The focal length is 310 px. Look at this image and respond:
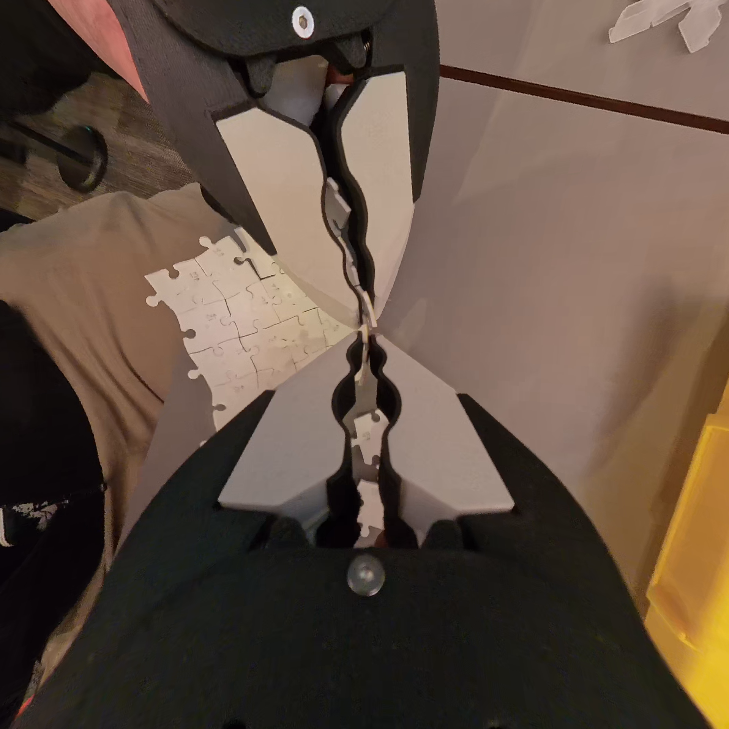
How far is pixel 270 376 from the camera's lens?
0.625 feet

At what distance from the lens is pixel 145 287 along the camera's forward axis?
0.927 ft

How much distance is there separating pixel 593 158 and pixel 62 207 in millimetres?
1807

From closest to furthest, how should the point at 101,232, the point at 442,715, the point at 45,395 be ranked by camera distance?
the point at 442,715 < the point at 45,395 < the point at 101,232

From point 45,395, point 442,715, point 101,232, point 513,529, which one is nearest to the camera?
point 442,715

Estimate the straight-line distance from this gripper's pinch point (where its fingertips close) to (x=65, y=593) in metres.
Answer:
0.341

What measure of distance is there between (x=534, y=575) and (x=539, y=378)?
12.6 centimetres

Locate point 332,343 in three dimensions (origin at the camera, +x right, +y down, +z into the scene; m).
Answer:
(-0.019, -0.013, 0.184)

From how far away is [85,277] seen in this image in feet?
0.932

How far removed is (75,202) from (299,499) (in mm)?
1756

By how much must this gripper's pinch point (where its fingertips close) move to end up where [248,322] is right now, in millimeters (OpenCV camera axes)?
(-71, -11, 34)

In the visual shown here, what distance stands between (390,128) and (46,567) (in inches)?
13.73

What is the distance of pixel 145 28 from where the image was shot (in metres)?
0.076

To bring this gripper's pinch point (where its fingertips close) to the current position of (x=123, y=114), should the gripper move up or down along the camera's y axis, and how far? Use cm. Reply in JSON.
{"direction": "up", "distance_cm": 91.9}

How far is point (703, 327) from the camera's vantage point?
0.454 ft

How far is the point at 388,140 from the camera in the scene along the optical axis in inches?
4.28

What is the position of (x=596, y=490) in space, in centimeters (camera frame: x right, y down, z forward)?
(11.6, 6.3, 15.3)

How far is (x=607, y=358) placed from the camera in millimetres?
150

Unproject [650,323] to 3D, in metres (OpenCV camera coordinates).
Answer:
(0.135, -0.019, 0.144)

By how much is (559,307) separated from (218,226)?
0.276m

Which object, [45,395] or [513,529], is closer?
[513,529]

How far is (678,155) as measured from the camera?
13.9cm

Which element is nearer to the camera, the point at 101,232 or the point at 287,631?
the point at 287,631

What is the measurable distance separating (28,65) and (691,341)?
1.108 feet

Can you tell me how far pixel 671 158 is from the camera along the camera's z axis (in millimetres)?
140

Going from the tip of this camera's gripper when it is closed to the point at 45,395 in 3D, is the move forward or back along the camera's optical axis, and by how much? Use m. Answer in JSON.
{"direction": "forward", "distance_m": 0.101}

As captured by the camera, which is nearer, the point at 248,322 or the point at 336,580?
the point at 336,580
